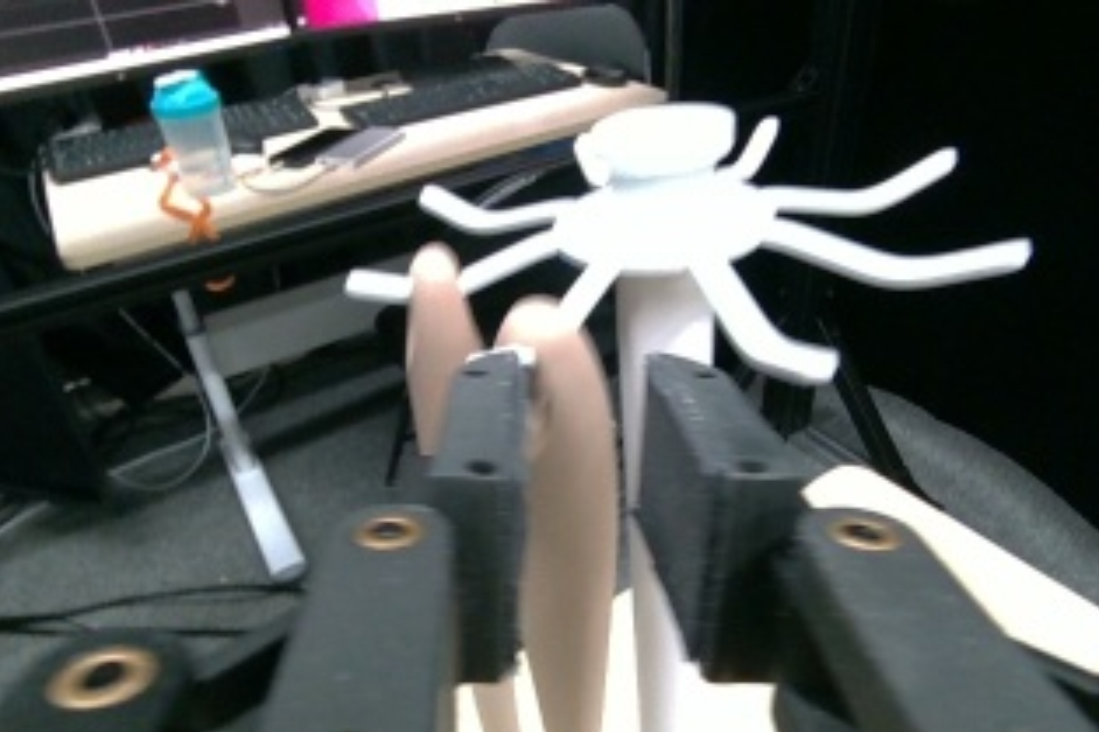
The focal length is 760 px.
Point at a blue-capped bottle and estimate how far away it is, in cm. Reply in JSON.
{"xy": [183, 99], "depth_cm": 102.3}
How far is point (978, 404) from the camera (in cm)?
139.9
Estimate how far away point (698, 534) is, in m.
0.086
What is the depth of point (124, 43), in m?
1.287
